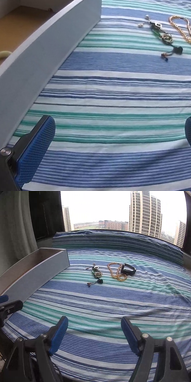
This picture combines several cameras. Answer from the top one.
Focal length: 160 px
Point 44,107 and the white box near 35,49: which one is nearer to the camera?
white box near 35,49

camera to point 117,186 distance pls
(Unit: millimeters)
197

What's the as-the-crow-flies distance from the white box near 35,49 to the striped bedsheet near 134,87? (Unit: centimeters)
17.7

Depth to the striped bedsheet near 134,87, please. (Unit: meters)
0.286

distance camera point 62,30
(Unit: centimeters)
26.4

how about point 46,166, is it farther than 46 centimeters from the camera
no

